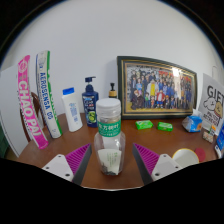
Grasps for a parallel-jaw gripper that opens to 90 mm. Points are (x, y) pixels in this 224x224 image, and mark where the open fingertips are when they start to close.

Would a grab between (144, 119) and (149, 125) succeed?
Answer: No

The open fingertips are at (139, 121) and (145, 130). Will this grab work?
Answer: Yes

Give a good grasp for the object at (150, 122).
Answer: [[134, 122], [140, 130]]

